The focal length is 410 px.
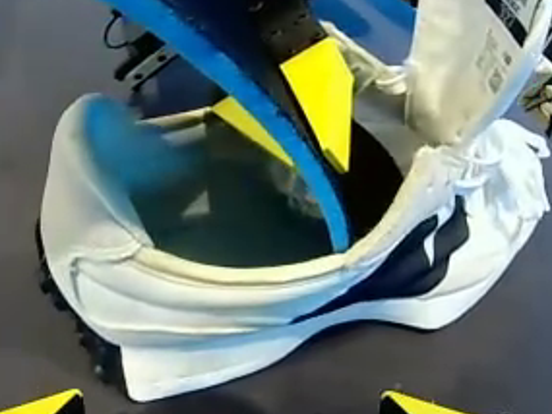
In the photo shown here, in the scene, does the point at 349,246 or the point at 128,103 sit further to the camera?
the point at 128,103

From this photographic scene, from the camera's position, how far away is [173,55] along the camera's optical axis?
182mm

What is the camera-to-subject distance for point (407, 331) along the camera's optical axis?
8.06 inches

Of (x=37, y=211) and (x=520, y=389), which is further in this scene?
(x=37, y=211)

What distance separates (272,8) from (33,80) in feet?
0.865

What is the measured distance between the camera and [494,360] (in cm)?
19.9

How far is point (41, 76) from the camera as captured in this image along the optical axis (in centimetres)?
30.6

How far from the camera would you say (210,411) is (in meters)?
0.166

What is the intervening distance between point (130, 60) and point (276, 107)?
0.121 metres

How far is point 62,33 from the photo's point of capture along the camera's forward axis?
1.169 feet

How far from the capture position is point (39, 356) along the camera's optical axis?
0.167 metres

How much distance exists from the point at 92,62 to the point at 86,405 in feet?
0.943

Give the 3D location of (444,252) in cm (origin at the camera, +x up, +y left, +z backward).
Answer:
(-1.9, -7.7, -17.5)

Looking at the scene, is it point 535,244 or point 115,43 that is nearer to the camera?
point 535,244

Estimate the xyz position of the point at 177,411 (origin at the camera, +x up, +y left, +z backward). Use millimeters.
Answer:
(-92, 43, -164)

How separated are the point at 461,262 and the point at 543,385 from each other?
107mm

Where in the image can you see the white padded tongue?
(471,24)

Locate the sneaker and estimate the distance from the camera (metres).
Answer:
(258,293), 0.126 metres

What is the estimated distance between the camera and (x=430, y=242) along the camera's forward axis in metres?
0.167
